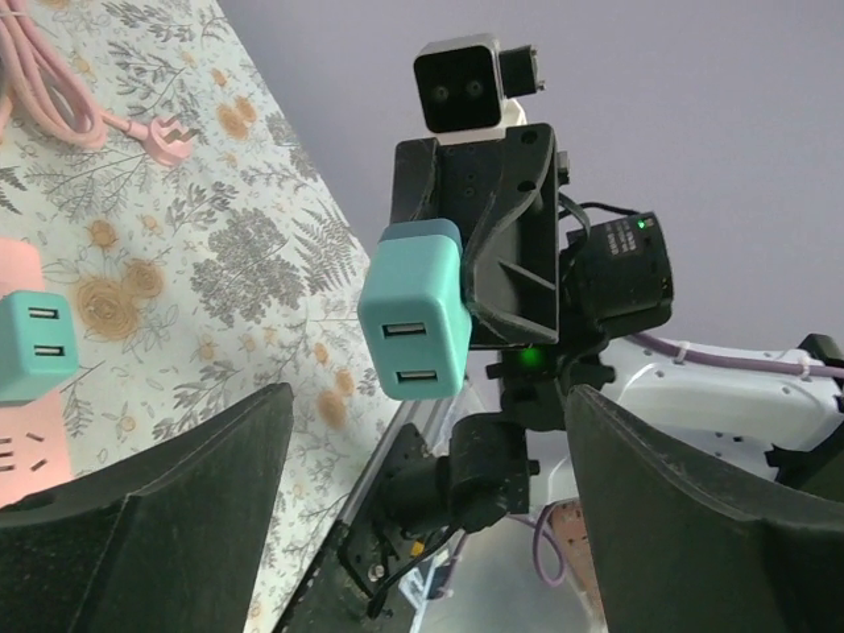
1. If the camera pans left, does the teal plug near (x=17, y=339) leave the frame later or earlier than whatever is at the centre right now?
later
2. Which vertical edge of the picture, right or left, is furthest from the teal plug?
right
